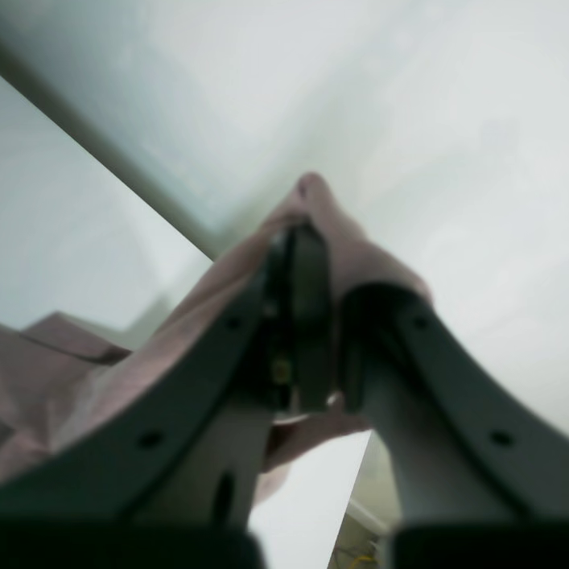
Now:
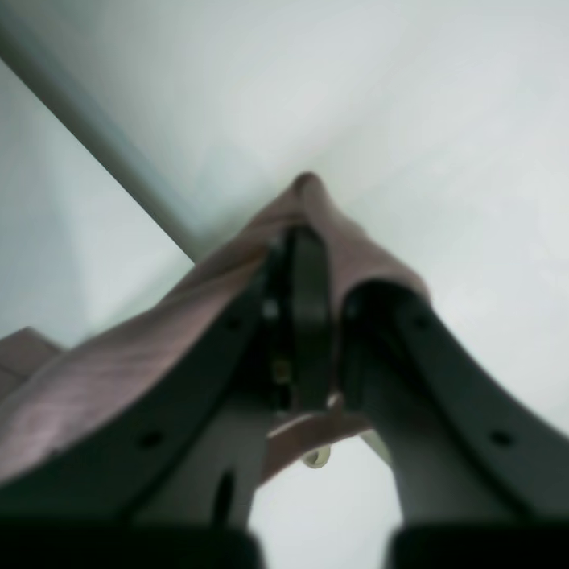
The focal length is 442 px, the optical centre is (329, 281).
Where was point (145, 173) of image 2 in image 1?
[62, 95]
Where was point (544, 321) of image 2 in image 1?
[490, 222]
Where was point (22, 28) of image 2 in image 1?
out of view
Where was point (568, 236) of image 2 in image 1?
[510, 128]
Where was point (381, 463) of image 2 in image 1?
hidden
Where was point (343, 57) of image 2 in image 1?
out of view
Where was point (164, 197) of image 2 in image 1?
[88, 121]
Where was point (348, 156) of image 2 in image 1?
[277, 56]
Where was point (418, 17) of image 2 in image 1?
out of view
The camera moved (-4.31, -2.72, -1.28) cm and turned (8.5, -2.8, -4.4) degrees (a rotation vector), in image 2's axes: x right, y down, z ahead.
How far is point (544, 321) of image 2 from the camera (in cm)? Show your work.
Match in image 1: (490, 222)
Lens distortion: small
With the camera's turn undone = (490, 222) rotated by (-8.5, 2.8, 4.4) degrees = (515, 301)
Parallax in x = 515 - 544 = -29 px
Pixels from centre = 515 - 329 = 186 px
Depth = (focal length * move right - pixels from centre * move ahead) / parallax = (442 * (-4.31) - 186 * (-1.28)) / (-29) = (-1905.02 - (-238.08)) / (-29) = -1666.94 / (-29) = 57.5 cm
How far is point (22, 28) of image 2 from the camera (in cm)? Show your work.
Match in image 1: out of view, so can't triangulate
Depth ≈ 64.4 cm
